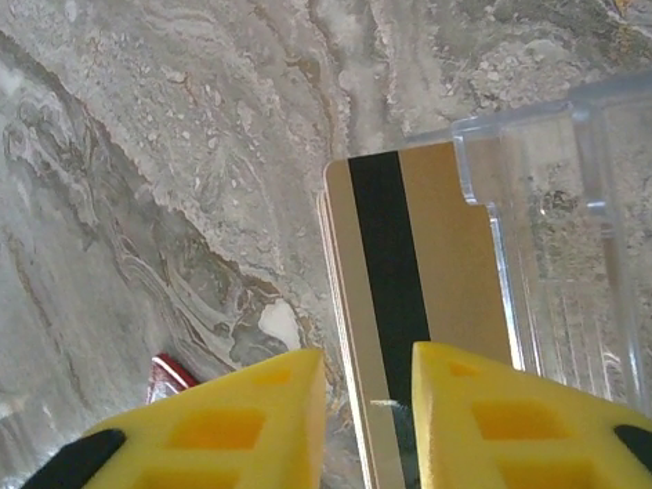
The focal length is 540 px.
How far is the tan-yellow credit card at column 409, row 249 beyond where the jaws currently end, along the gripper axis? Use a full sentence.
The forward distance from the fingertips along the gripper's pointing direction to the tan-yellow credit card at column 409, row 249 is 0.028 m.

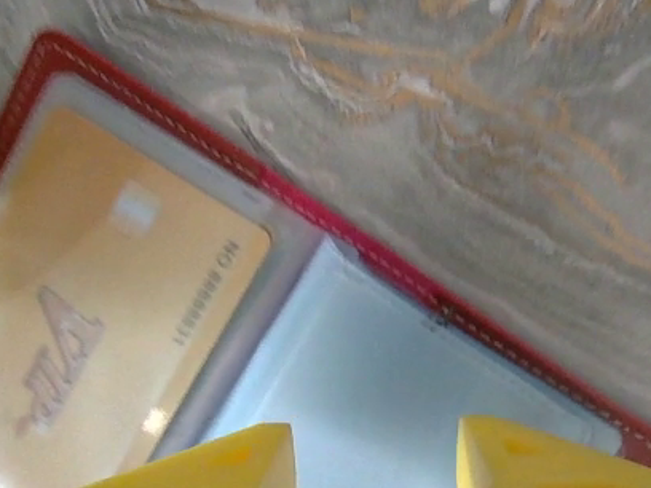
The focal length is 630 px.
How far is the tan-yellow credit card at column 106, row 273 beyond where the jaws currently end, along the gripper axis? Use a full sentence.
The forward distance from the fingertips along the gripper's pointing direction to the tan-yellow credit card at column 106, row 273 is 0.043 m.

